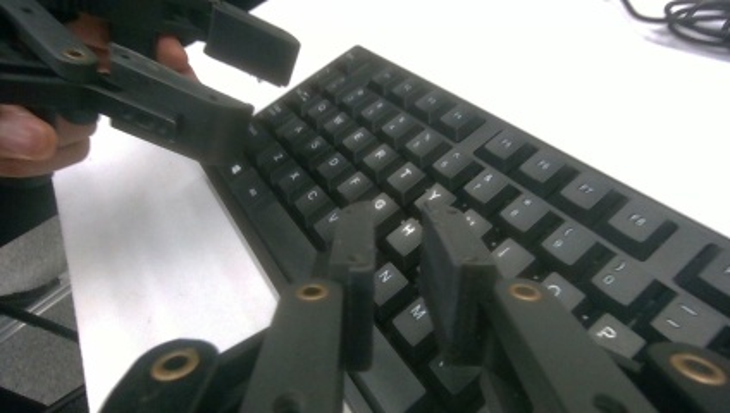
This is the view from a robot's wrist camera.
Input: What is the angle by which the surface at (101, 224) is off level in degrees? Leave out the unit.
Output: 0
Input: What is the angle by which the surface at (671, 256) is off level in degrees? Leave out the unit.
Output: 6
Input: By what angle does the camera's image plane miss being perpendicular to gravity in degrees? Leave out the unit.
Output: 39
